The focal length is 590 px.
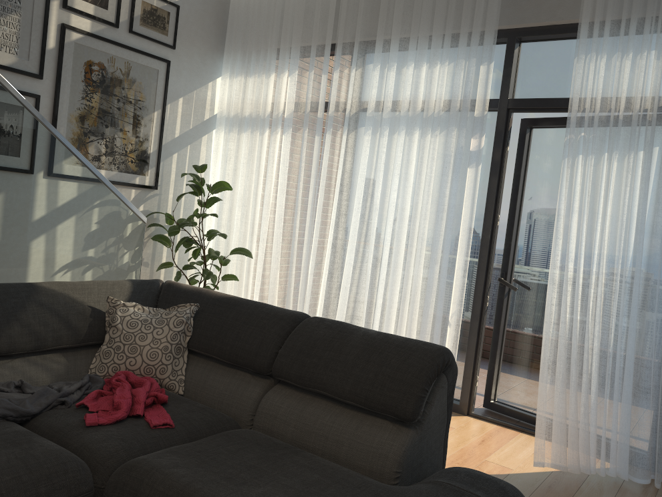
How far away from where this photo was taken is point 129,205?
10.1 feet

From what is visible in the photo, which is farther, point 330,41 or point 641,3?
point 330,41

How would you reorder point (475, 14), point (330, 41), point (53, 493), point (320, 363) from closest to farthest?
1. point (53, 493)
2. point (320, 363)
3. point (475, 14)
4. point (330, 41)

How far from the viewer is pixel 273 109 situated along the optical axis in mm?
4520

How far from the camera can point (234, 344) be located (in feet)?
8.13

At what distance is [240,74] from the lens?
15.6 ft

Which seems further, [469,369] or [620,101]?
[469,369]

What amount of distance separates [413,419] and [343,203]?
93.6 inches

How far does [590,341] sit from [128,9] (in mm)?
3720

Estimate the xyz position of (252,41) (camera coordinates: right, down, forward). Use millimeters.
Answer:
(-622, -1645, 4709)

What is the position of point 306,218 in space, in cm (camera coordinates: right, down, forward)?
(-18, -22, 433)

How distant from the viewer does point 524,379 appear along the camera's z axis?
12.7 ft

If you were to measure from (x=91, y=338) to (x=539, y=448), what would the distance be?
2.20m

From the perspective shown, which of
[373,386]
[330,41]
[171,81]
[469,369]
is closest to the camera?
[373,386]

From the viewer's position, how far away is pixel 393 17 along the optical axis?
4117 mm

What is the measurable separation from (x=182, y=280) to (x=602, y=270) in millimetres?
3232

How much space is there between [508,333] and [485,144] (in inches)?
49.9

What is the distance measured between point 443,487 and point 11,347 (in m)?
1.64

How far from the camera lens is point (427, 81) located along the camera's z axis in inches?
149

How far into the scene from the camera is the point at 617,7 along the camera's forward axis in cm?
318

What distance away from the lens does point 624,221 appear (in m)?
3.07

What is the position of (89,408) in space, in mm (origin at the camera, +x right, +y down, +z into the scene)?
(-849, 563, 2093)
